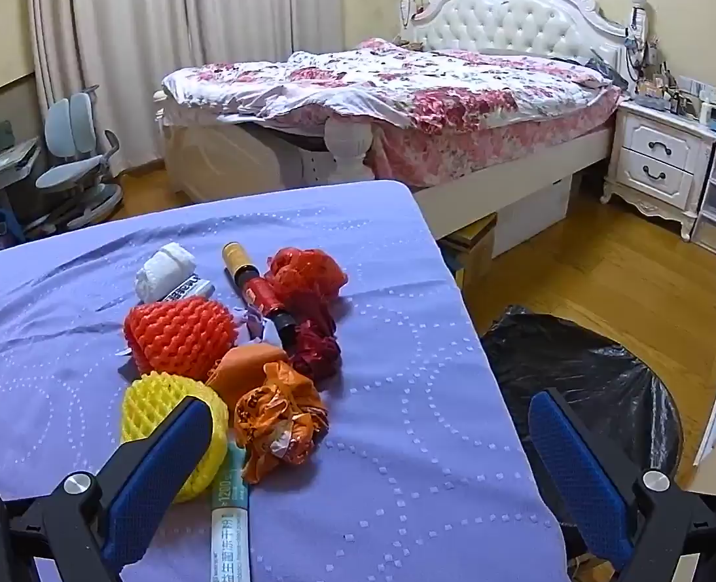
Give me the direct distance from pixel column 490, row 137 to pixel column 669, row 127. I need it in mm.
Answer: 1161 mm.
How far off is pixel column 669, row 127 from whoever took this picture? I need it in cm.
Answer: 132.7 cm.
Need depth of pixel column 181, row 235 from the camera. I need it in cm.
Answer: 44.8 cm.
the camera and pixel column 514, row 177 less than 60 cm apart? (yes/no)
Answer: No.
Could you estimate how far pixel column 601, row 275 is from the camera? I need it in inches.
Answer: 51.4 in.
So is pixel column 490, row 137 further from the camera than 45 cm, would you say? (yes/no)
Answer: Yes.
